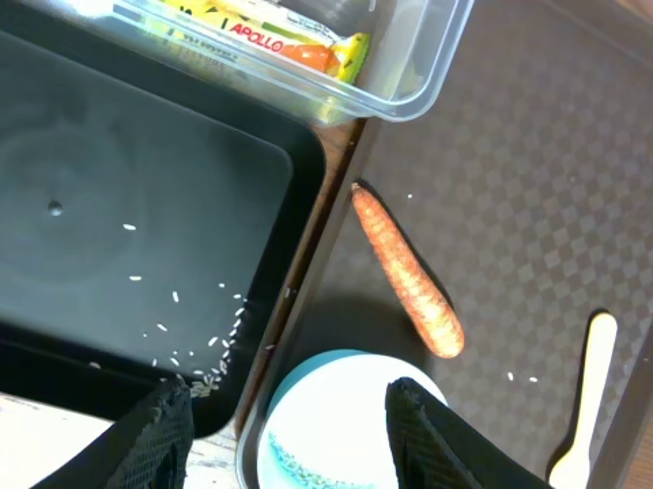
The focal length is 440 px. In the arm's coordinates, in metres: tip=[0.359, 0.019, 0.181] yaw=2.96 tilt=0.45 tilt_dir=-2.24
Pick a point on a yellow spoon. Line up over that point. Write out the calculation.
Yellow spoon: at (573, 467)
Where the gripper would land: (217, 280)
Error right in the image ≈ 0.270 m
Error up in the image ≈ -0.149 m
Image right, in the arm's axes = (cos(yaw), sin(yaw)) = (cos(2.96), sin(2.96)) = (-0.984, 0.181)
Image up, in the arm's axes = (-sin(yaw), cos(yaw)) = (-0.181, -0.984)
Move = error right × image right + error up × image up = 0.270 × (-0.984, 0.181) + (-0.149) × (-0.181, -0.984) = (-0.239, 0.195) m
Target = tip + move = (0.359, 0.019) + (-0.239, 0.195) = (0.120, 0.214) m
Distance to move = √((-0.239)² + 0.195²) = 0.308 m
Lined up before moving (within 0.02 m)? 0.308 ≥ 0.02, so no
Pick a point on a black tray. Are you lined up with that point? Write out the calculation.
Black tray: at (546, 182)
Where the gripper would land: (217, 280)
Error right in the image ≈ 0.235 m
Error up in the image ≈ 0.069 m
Image right, in the arm's axes = (cos(yaw), sin(yaw)) = (cos(2.96), sin(2.96)) = (-0.984, 0.181)
Image up, in the arm's axes = (-sin(yaw), cos(yaw)) = (-0.181, -0.984)
Move = error right × image right + error up × image up = 0.235 × (-0.984, 0.181) + 0.069 × (-0.181, -0.984) = (-0.244, -0.025) m
Target = tip + move = (0.359, 0.019) + (-0.244, -0.025) = (0.115, -0.006) m
Distance to move = √((-0.244)² + (-0.025)²) = 0.245 m
Lined up (within 0.02 m)? 0.245 ≥ 0.02, so no
